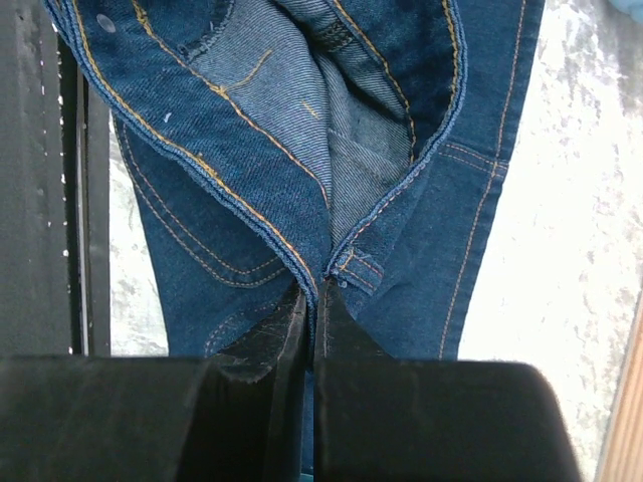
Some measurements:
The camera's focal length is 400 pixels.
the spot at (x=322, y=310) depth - 0.108 metres
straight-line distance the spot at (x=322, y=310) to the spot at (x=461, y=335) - 0.187 metres
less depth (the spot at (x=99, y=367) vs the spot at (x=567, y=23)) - the spot at (x=99, y=367)
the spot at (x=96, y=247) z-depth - 0.224 metres
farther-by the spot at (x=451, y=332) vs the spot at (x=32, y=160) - 0.052 metres
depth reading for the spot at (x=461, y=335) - 0.265 metres
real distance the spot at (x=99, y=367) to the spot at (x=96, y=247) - 0.221 metres
